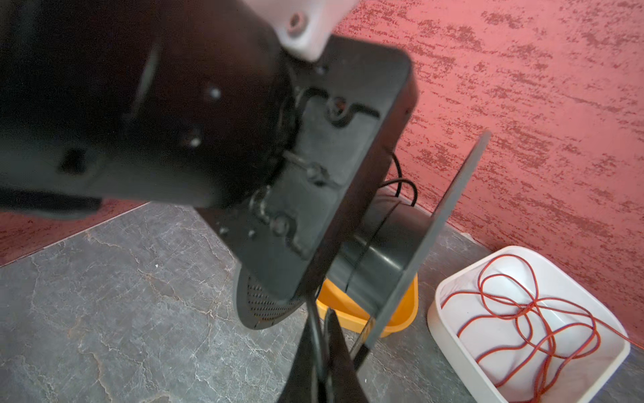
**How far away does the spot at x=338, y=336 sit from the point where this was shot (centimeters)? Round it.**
The depth is 8 centimeters.

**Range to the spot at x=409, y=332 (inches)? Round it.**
It's 14 inches away.

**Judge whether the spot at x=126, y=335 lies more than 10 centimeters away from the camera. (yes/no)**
yes

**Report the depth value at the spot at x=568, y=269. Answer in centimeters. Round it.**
Approximately 41 centimeters.

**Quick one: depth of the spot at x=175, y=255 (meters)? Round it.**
The camera is 0.40 meters from the spot at x=175, y=255.

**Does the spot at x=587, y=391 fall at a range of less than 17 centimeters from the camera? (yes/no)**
no

